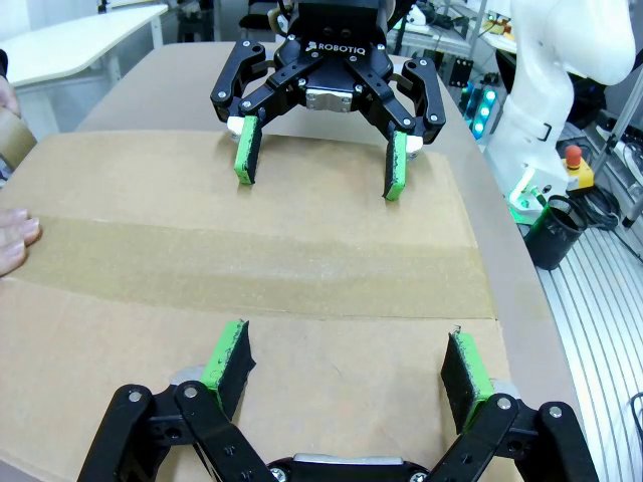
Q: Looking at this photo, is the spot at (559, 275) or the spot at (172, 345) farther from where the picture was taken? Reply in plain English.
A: The spot at (559, 275) is the more distant one.
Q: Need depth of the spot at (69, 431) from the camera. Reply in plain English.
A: Estimated at 11.6 centimeters.
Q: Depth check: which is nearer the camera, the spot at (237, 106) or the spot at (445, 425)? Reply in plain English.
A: Looks like the spot at (445, 425).
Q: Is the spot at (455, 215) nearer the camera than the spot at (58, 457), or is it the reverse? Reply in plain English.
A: Going with the spot at (58, 457).
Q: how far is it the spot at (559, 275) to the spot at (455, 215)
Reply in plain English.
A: Close to 43.6 centimeters.
